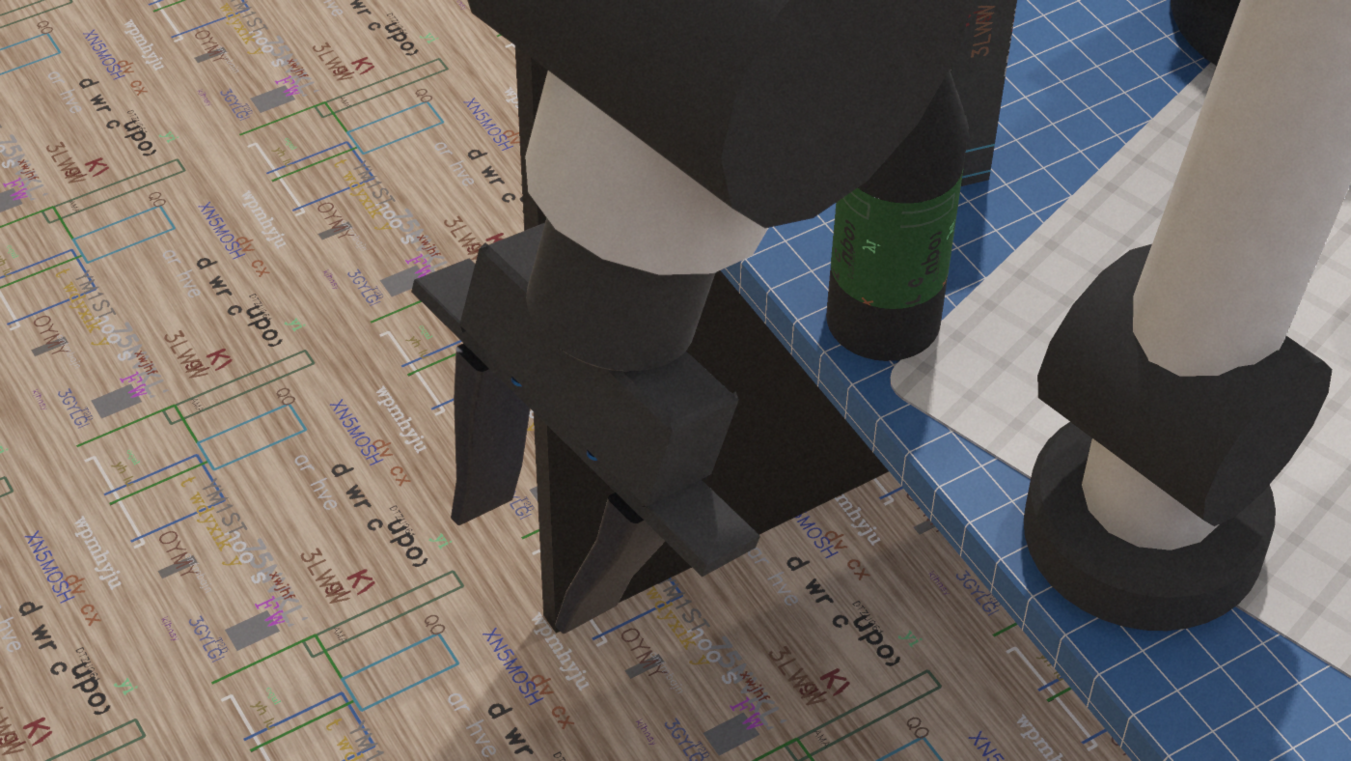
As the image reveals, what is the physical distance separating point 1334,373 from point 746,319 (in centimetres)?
56.0

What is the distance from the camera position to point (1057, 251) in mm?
1296

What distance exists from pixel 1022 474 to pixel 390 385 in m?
0.930

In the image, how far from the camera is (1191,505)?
1.058 metres

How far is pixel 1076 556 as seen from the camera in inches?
44.17

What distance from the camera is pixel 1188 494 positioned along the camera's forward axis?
1.053 metres

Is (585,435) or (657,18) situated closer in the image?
(657,18)

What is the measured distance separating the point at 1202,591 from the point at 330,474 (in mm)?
1004

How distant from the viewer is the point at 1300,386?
1.048 meters

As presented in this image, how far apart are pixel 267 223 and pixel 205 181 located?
0.082 metres

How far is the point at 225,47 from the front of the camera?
230.2 cm

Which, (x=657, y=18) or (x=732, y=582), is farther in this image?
(x=732, y=582)

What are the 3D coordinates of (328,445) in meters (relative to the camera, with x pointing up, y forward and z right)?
(-0.054, 1.988, -0.285)

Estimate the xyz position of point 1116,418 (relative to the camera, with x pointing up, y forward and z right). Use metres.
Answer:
(-0.017, 1.063, 0.194)

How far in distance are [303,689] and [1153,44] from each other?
32.50 inches

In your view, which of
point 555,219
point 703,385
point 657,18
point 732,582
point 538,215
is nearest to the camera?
point 657,18

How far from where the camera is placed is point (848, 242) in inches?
47.01

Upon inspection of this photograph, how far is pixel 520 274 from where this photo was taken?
0.684m

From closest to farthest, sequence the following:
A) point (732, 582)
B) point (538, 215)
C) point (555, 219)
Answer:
1. point (555, 219)
2. point (538, 215)
3. point (732, 582)

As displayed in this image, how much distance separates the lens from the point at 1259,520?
1136 millimetres

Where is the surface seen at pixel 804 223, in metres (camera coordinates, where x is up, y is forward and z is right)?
(0.085, 1.309, 0.070)

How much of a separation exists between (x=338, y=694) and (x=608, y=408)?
1206 mm
